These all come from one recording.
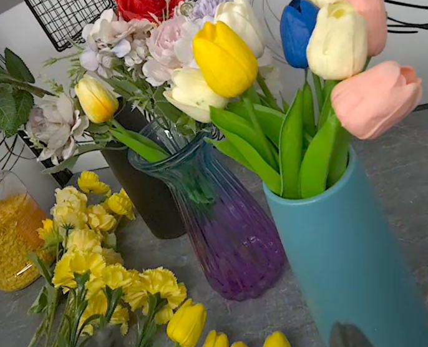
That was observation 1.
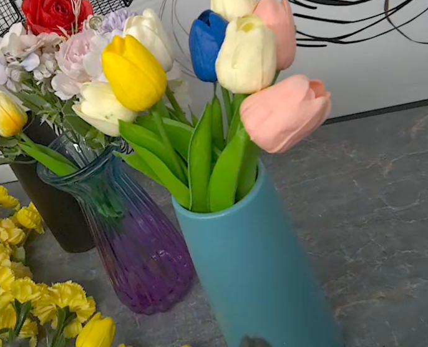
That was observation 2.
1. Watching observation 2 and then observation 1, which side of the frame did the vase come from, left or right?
left
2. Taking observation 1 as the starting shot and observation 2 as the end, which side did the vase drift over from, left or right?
right
